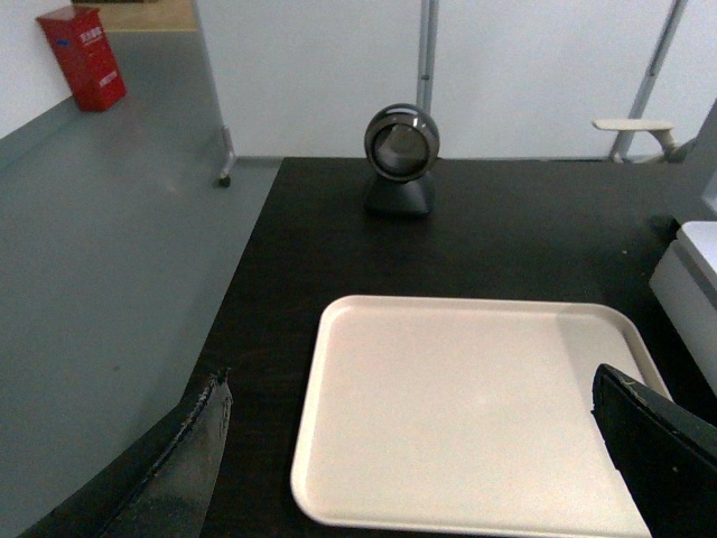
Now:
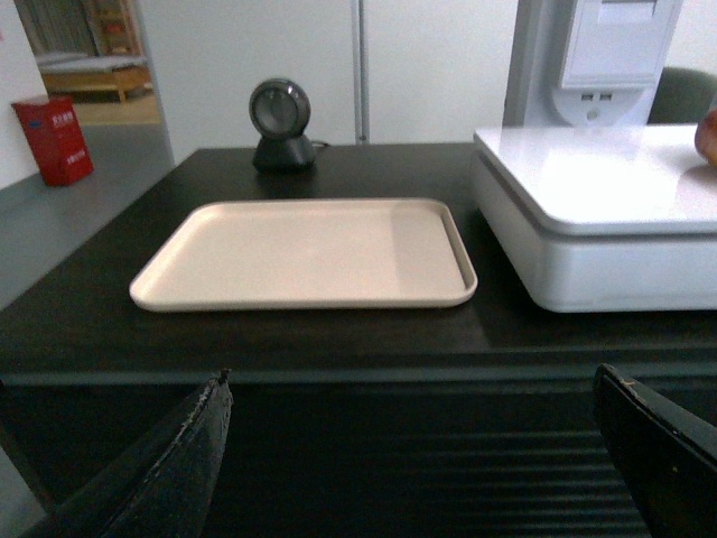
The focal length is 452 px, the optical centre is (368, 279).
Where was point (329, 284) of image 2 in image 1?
[525, 480]
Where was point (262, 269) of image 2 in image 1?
[432, 438]
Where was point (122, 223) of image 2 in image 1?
[234, 315]
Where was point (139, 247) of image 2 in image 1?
[267, 370]
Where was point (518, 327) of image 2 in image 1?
out of view
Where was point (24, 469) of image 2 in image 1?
out of view
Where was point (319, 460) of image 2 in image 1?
out of view
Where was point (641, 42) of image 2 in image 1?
out of view
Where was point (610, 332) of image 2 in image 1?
out of view
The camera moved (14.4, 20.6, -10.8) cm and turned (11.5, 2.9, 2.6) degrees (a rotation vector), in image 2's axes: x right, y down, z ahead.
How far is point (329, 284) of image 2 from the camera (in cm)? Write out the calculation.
Same point in image 1: (525, 480)
Lens distortion: small
Corrected for the turn = (525, 480) rotated by (-11.5, -2.9, -2.6) degrees = (529, 588)
Shift in y = 588 − 284 = 304 px
Pixels from centre = 588 − 279 = 309 px
Depth = (focal length × move down − pixels from centre × move ahead) ÷ shift = (452 × 20.6 − 309 × (-10.8)) ÷ 304 = (9311.2 − (-3337.2)) ÷ 304 = 12648.4 ÷ 304 = 41.6 cm
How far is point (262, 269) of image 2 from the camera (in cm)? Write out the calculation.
Same point in image 1: (432, 438)
Lens distortion: small
Corrected for the turn = (432, 438) rotated by (-11.5, -2.9, -2.6) degrees = (424, 545)
Shift in y = 545 − 269 = 276 px
Pixels from centre = 545 − 279 = 266 px
Depth = (focal length × move down − pixels from centre × move ahead) ÷ shift = (452 × 20.6 − 266 × (-10.8)) ÷ 276 = (9311.2 − (-2872.8)) ÷ 276 = 12184 ÷ 276 = 44.1 cm
